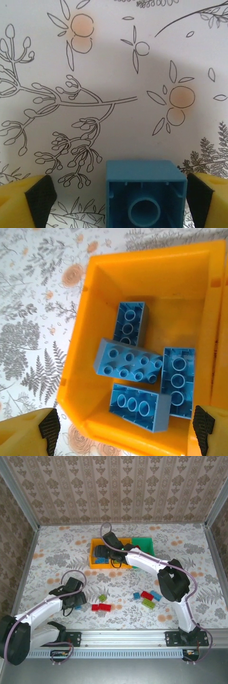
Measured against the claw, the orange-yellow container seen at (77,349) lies left.
